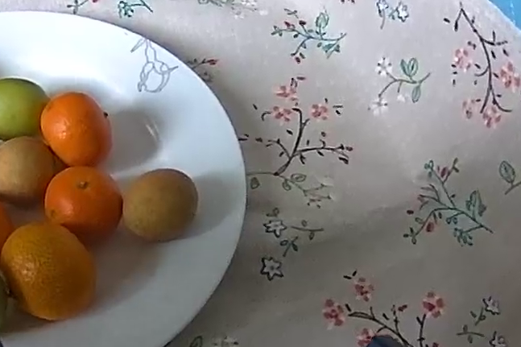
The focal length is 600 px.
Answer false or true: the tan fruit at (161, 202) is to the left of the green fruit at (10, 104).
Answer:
false
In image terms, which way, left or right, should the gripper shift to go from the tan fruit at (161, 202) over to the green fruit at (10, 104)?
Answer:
left
